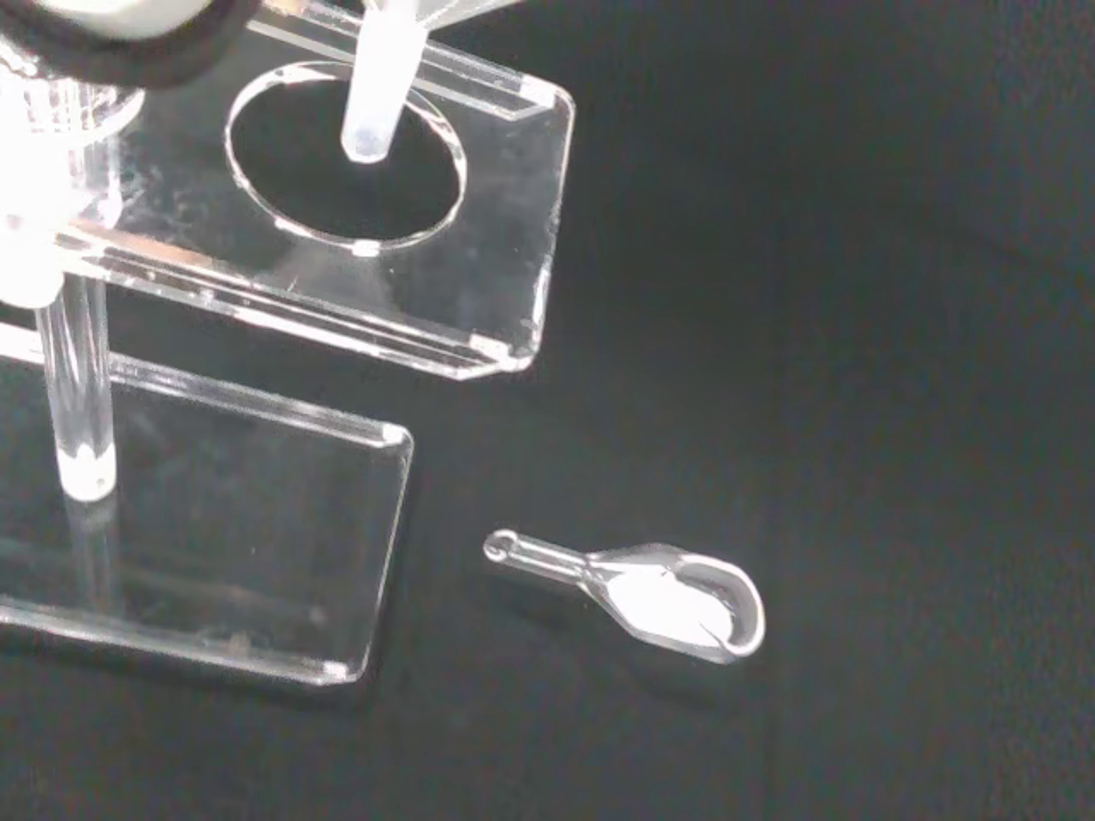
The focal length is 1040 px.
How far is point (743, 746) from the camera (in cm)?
37.5
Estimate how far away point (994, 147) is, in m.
0.607
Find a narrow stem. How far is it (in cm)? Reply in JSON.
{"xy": [507, 548], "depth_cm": 37.4}
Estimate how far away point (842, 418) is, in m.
0.467
